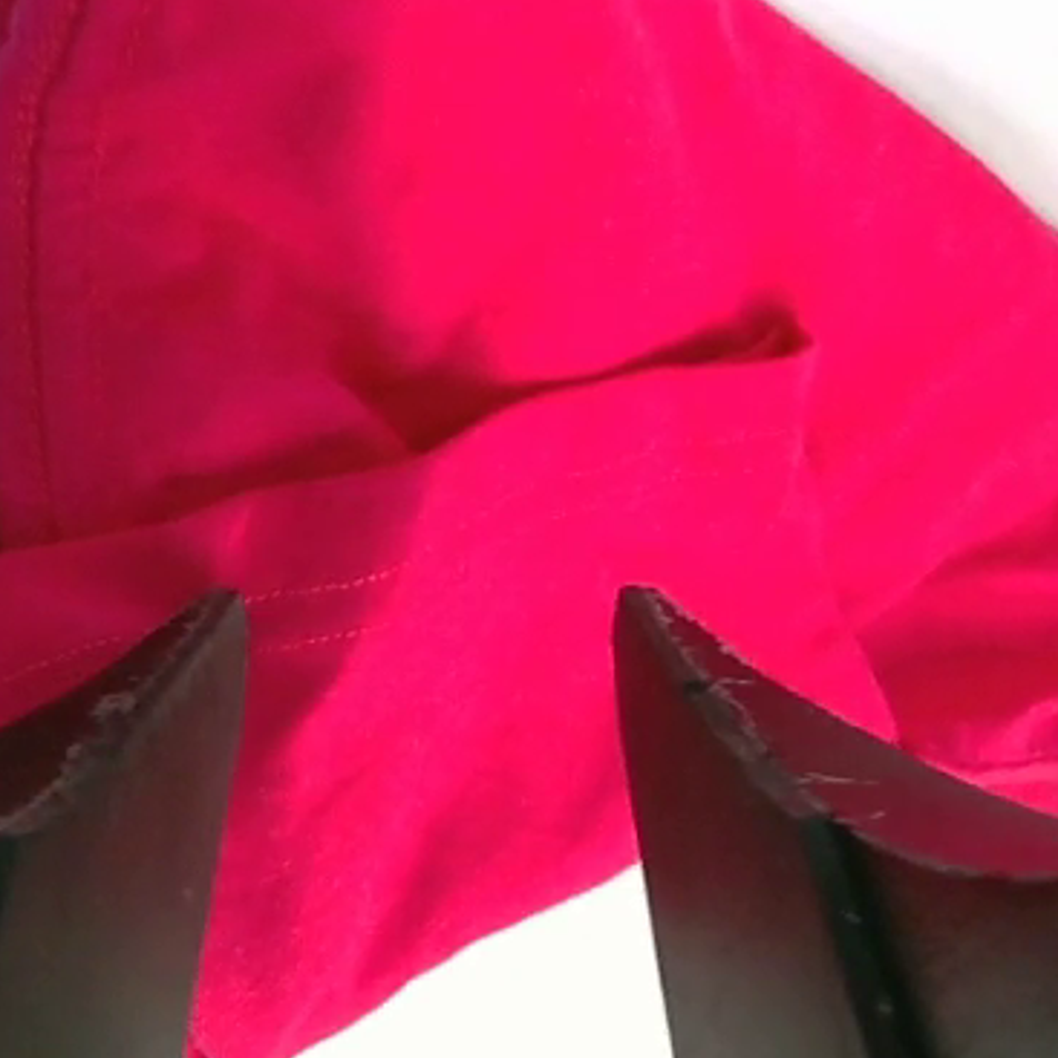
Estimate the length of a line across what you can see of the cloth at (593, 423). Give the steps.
Physical size ~ 17.4 cm
Endpoints: (355, 1015), (763, 5)
Size in pixels = sqrt((763 - 355)**2 + (1015 - 5)**2) = 1089 px
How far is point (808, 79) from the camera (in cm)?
19.1
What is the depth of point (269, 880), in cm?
15.8
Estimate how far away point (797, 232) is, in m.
0.20
